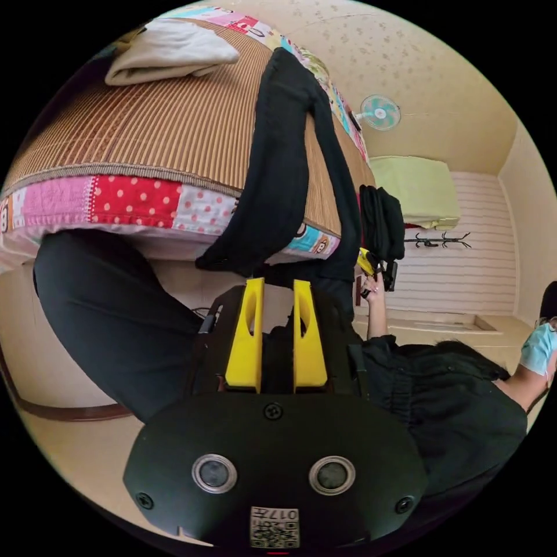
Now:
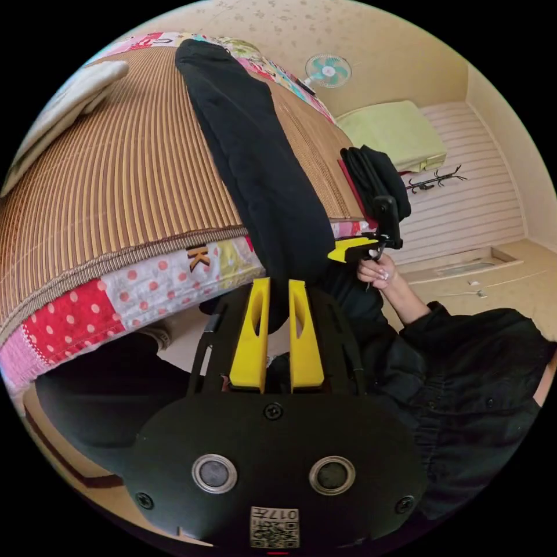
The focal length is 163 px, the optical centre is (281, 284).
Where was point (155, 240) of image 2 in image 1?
[223, 183]
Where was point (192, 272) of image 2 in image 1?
[231, 214]
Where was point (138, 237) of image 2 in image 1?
[215, 176]
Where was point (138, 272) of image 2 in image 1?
[204, 195]
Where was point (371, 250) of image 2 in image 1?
moved
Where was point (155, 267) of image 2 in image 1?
[214, 198]
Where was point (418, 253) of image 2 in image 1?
[406, 303]
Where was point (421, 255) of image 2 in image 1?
[407, 305]
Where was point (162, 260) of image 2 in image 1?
[220, 197]
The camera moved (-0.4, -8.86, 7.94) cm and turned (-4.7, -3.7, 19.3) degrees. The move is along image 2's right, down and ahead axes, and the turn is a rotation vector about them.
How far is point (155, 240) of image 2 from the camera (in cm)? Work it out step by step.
Same point in image 1: (223, 183)
Lens distortion: too large to triangulate
Estimated depth: about 11.8 cm
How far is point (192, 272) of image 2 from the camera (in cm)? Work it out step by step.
Same point in image 1: (231, 214)
Lens distortion: too large to triangulate
Estimated depth: about 15.6 cm
